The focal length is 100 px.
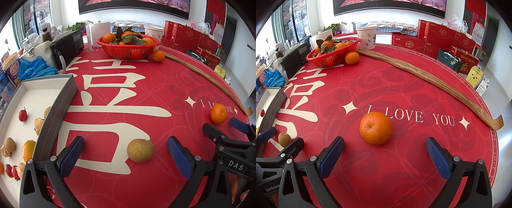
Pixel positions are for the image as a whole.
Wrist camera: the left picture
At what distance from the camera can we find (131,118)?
12.9 cm

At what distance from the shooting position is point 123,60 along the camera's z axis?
8.82 inches

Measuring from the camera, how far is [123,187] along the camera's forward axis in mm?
79

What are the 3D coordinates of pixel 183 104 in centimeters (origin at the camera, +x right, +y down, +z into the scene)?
(9.8, -0.8, 14.4)

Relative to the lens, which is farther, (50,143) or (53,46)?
(53,46)

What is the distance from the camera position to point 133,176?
0.286ft

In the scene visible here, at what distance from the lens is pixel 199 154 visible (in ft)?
0.312

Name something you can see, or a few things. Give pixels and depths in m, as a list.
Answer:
- paper roll (99, 35): 0.257 m
- grey tray (62, 109): 0.121 m
- yellow-green fruit (140, 150): 0.083 m
- black radio (67, 46): 0.197 m

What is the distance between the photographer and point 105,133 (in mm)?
117

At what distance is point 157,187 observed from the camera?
78mm

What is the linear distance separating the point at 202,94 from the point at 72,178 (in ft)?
0.859

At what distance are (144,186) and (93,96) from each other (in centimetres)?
14.4

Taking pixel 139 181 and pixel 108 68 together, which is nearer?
pixel 139 181

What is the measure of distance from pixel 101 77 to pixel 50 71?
14.5cm

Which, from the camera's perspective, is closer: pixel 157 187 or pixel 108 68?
pixel 157 187

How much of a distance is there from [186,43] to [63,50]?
4.536ft

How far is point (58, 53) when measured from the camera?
159 mm

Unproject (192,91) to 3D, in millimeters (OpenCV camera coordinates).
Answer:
(136, -35, 163)
